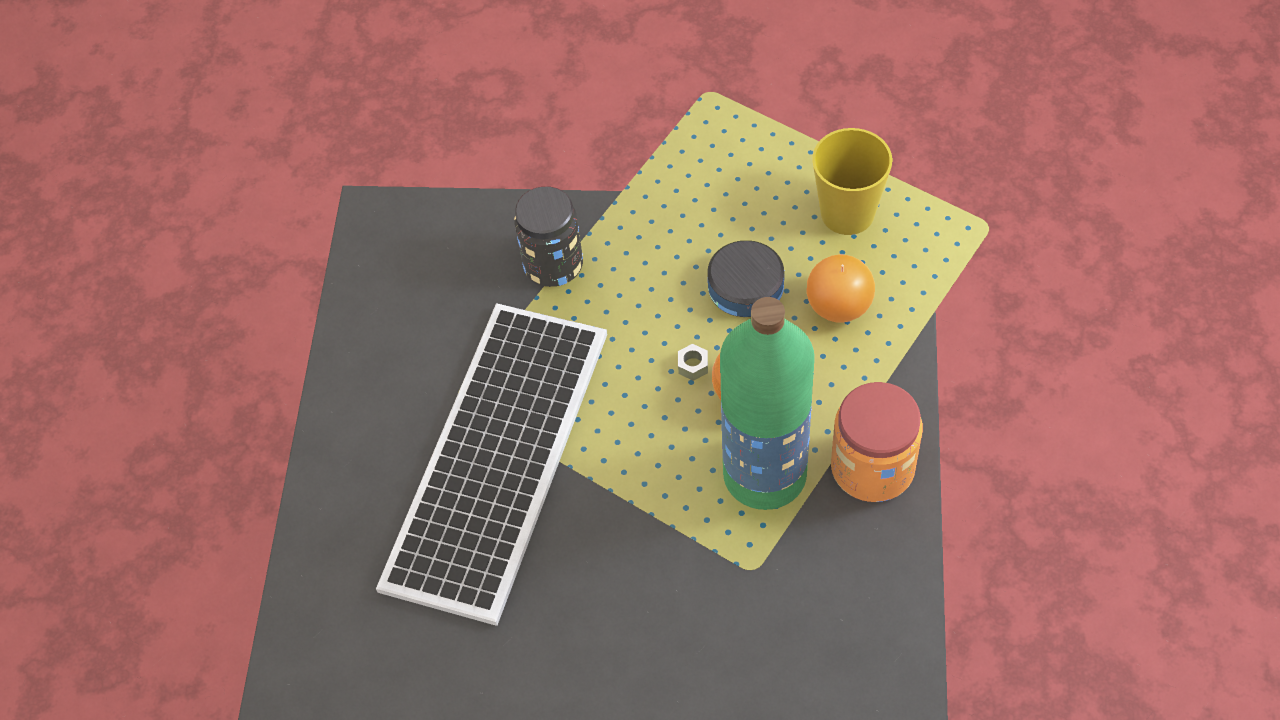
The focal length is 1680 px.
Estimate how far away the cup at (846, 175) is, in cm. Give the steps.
True span ≈ 11.6 cm
Opposite edges: (829, 228), (862, 129)
Span in the image = √((862 - 829)² + (228 - 129)²) = 104 px
Distance from the camera = focal length × true span / span in the image = 1680 × 11.6 / 104 = 187.4 cm
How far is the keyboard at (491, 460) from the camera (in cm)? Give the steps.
True span ≈ 13.0 cm
Opposite edges: (438, 440), (550, 483)
Span in the image = √((550 - 438)² + (483 - 440)²) = 120 px
Distance from the camera = focal length × true span / span in the image = 1680 × 13.0 / 120 = 182.0 cm
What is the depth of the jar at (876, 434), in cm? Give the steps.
True span ≈ 12.6 cm
Opposite edges: (864, 500), (886, 383)
Span in the image = √((886 - 864)² + (500 - 383)²) = 119 px
Distance from the camera = focal length × true span / span in the image = 1680 × 12.6 / 119 = 177.9 cm
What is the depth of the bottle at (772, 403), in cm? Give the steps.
True span ≈ 8.5 cm
Opposite edges: (721, 403), (811, 403)
Span in the image = 811 - 721 = 90 px
Distance from the camera = focal length × true span / span in the image = 1680 × 8.5 / 90 = 158.7 cm
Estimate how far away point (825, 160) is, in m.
1.88
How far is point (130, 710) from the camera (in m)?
2.60
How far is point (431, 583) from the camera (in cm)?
169.5
